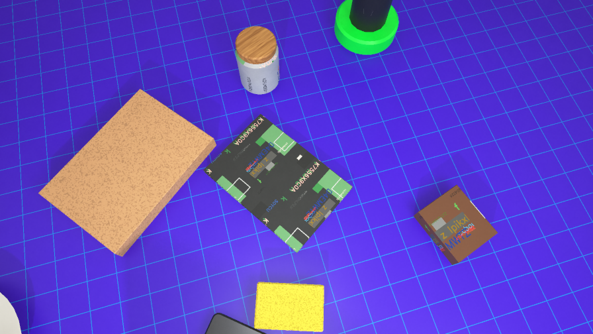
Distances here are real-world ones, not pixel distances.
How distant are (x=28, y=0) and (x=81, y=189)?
0.412 meters

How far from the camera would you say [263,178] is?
1.986 ft

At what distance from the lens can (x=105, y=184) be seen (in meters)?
0.579

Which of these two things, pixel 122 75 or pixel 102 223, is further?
pixel 122 75

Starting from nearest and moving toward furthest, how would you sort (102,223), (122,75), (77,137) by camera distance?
(102,223) < (77,137) < (122,75)

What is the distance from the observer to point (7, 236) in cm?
57.8

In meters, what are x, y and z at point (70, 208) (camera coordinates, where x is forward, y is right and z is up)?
(0.566, -0.319, -0.058)

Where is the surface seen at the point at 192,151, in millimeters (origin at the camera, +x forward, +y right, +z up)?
(600, -156, 23)

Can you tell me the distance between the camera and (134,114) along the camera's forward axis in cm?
62.0

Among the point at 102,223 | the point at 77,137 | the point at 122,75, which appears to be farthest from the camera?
the point at 122,75

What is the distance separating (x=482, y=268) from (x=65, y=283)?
587 millimetres

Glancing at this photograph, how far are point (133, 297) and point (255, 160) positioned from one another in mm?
258

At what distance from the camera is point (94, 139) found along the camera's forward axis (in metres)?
0.604

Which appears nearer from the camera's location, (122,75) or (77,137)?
(77,137)

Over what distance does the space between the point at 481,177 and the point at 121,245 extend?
0.540m

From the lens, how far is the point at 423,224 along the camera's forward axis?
582 millimetres

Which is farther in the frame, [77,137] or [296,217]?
[77,137]

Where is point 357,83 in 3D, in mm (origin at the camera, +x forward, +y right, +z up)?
(678, 103, 141)

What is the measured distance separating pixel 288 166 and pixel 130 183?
232 millimetres

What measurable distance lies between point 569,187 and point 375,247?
0.320 meters

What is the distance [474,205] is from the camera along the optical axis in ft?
1.896

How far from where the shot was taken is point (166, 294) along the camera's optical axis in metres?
0.553

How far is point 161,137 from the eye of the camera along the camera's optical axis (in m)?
0.607
